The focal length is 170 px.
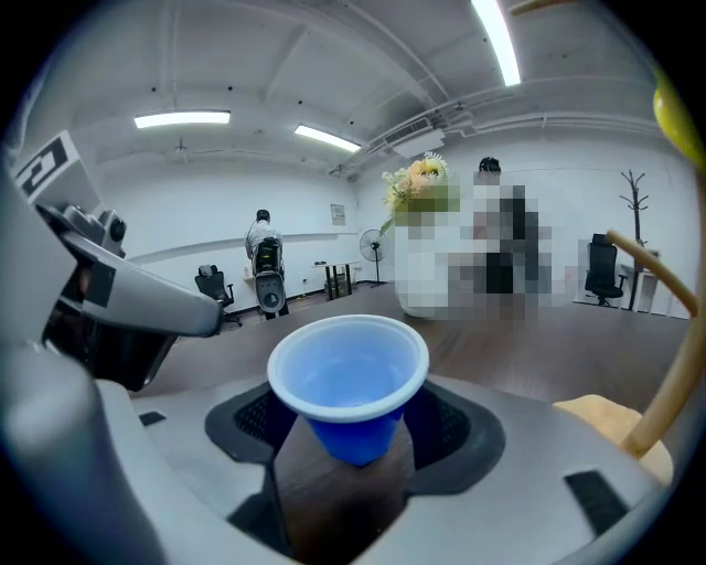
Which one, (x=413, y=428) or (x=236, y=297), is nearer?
(x=413, y=428)

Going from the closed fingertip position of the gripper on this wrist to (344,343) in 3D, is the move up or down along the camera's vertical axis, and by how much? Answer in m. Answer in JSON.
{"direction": "up", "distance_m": 0.022}

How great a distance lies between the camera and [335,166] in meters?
3.167

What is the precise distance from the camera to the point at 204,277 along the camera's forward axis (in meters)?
2.239

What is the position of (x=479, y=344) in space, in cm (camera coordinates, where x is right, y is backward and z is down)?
(18.5, -20.2, 8.0)

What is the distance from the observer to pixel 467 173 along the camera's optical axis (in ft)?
7.144

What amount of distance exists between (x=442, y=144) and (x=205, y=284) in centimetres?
468.8

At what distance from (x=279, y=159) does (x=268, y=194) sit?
75.8cm

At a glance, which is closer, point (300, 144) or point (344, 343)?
point (344, 343)

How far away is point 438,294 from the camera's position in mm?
293

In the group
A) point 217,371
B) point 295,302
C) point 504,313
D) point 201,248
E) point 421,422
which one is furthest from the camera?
point 295,302

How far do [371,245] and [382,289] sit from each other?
11.261ft

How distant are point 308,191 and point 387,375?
4.048 m

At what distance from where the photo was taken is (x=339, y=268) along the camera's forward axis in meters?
3.984

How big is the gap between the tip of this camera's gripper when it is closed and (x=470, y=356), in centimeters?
18.2

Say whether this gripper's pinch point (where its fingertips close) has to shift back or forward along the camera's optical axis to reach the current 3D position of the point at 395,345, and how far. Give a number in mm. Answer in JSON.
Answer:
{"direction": "back", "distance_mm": 22}

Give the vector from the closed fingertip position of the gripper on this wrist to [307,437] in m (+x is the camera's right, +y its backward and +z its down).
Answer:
(-0.031, -0.004, 0.072)

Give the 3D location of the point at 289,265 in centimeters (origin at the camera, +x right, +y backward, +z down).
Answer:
(-132.4, -338.6, -51.2)

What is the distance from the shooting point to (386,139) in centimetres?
227.7

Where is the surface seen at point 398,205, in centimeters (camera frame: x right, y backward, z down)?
(8.7, -28.6, -15.6)

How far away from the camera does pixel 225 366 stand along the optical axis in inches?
8.30

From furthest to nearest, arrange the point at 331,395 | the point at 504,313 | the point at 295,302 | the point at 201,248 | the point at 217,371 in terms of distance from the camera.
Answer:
the point at 295,302, the point at 201,248, the point at 504,313, the point at 217,371, the point at 331,395

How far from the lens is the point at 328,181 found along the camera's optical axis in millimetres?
3569

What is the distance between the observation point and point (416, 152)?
2501 mm

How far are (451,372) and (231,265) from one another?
3.457m

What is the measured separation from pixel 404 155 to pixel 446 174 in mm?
3433

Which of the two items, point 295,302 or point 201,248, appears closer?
point 201,248
